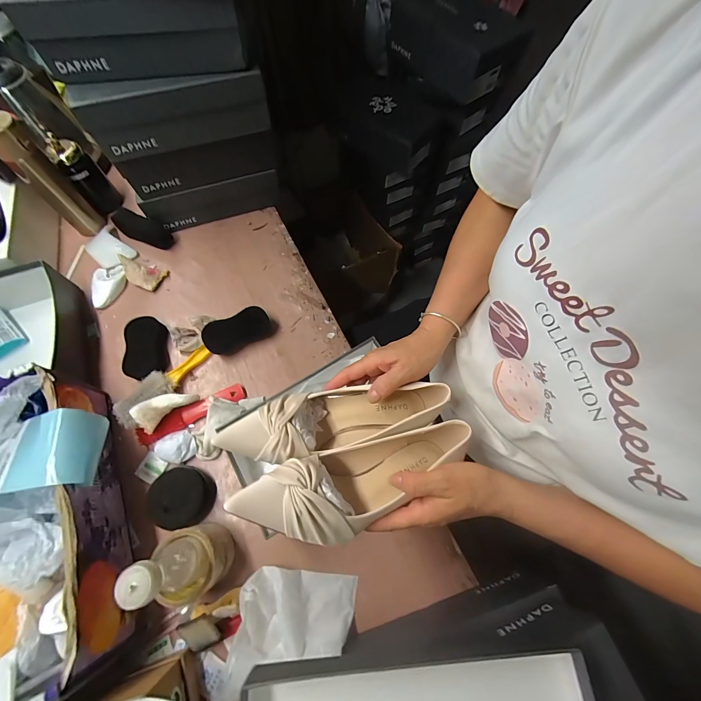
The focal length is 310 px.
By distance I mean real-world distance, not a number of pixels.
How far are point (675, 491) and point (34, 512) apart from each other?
68.5cm

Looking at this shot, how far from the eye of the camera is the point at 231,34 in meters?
0.47

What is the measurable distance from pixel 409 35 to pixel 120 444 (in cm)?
115.8

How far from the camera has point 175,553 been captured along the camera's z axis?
0.42 meters

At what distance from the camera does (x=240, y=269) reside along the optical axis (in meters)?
0.70

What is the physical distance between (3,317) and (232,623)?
70.3 cm

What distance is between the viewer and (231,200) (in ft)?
2.37

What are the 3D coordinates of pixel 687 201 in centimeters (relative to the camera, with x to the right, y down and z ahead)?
(17.0, -7.5, 15.8)

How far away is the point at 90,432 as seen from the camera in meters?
0.46

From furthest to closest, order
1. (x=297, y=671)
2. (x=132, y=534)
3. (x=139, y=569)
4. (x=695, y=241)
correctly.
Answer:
(x=132, y=534), (x=139, y=569), (x=297, y=671), (x=695, y=241)

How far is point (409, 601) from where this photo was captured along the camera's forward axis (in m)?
0.48

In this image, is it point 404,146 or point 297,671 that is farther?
point 404,146

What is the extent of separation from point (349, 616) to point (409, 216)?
3.740 feet

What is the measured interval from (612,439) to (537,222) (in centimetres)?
16.2

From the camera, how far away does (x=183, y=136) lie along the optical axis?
55.0 cm

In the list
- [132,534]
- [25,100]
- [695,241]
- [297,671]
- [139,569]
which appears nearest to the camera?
[695,241]

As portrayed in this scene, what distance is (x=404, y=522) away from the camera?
0.31m

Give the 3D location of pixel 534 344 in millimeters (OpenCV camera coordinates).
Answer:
(147, -5, 251)

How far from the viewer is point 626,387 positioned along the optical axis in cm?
20.0

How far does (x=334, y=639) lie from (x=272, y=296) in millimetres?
585

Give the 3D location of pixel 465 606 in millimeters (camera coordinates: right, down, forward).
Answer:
(156, 348, 427)

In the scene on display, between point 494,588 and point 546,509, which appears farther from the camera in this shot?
point 494,588

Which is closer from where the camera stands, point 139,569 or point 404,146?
point 139,569
